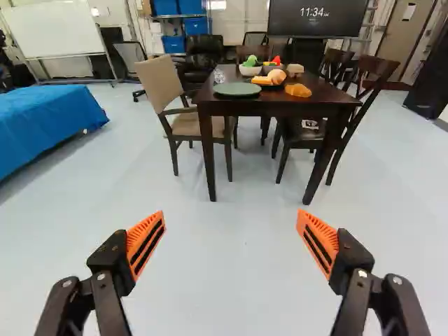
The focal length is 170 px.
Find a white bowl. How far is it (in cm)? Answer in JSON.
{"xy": [250, 71], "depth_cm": 111.3}
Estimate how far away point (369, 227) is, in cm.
104.3
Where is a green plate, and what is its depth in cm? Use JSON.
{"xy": [236, 89], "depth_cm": 86.8}
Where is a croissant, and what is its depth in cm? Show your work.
Pixel: (299, 90)
Edge pixels: (284, 90), (310, 90)
Span in the image = 310 - 284 = 26 px
Real span ≈ 11.8 cm
Distance = focal length · real span / span in the image = 170 · 11.8 / 26 = 77.2 cm
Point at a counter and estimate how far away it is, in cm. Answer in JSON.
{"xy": [322, 105], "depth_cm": 74.0}
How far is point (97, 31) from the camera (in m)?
3.406
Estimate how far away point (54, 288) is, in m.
0.094
